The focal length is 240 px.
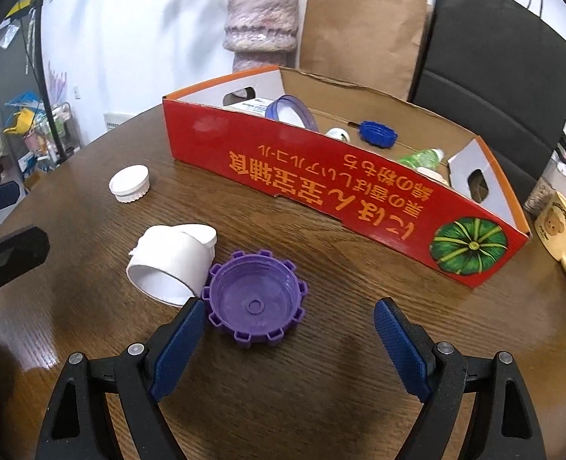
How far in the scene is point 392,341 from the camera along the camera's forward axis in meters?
0.09

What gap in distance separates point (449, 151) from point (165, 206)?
14.27 inches

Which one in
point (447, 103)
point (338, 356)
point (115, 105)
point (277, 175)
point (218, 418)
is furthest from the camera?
point (115, 105)

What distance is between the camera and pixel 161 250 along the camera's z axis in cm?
10.4

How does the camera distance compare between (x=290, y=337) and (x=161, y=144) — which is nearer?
(x=290, y=337)

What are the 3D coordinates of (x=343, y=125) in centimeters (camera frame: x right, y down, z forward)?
(8.9, -15.5, 32.3)

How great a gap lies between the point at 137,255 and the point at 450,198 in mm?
175

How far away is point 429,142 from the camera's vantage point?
0.919 feet

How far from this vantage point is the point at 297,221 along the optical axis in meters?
0.18

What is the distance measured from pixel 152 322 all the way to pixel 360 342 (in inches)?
4.82

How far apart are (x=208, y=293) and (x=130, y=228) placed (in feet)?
0.33

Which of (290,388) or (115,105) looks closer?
(290,388)

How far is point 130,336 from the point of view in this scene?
0.11m

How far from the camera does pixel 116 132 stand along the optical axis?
288mm

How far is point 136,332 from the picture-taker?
0.11 metres

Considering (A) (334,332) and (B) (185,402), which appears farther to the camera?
(A) (334,332)

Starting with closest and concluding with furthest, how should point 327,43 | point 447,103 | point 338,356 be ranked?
point 338,356, point 447,103, point 327,43

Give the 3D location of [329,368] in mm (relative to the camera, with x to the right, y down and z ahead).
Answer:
(24, 74, 111)

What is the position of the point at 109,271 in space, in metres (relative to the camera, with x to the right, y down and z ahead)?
(-0.124, 0.029, 0.136)

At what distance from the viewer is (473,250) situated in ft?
0.42

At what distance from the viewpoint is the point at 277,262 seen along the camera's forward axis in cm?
12.8

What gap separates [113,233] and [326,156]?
17.4 cm

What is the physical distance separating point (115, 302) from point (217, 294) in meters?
0.07
